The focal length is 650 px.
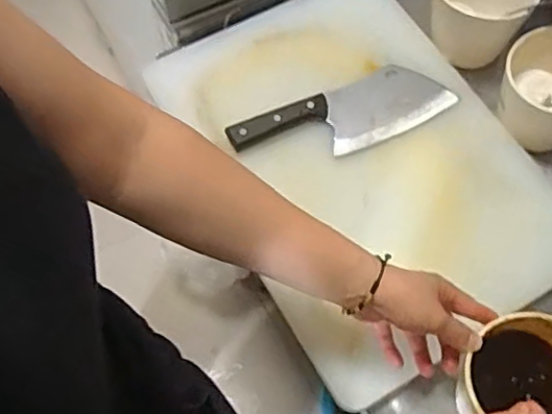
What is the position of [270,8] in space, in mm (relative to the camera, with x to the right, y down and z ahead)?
(-6, -237, 773)

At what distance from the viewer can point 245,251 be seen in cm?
47.3

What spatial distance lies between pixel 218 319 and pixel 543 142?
891 mm

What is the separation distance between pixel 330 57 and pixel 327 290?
0.335 m

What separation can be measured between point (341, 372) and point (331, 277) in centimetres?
14.2

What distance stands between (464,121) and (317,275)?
31.3cm

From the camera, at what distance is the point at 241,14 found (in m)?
0.776

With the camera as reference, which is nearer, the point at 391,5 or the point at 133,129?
the point at 133,129

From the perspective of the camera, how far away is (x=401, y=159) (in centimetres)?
68.4

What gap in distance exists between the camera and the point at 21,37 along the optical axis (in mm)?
374

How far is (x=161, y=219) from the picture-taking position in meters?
0.455

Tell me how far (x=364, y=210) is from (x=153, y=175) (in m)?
0.284

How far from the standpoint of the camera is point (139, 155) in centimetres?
43.0

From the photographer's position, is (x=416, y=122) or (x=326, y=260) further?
(x=416, y=122)

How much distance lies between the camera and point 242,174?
46.2 centimetres

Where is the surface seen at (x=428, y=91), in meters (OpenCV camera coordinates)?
(0.169, -0.129, 0.715)

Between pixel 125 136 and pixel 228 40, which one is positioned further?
pixel 228 40

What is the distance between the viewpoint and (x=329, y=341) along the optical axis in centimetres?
59.7

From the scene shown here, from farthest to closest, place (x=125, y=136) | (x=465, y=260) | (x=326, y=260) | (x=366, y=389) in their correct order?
(x=465, y=260) > (x=366, y=389) > (x=326, y=260) > (x=125, y=136)

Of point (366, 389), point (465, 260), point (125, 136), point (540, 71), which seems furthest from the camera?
point (540, 71)

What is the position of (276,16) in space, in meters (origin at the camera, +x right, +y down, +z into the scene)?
(0.000, -0.226, 0.768)

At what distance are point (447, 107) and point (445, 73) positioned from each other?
0.158ft

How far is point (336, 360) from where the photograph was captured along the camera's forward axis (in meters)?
0.592
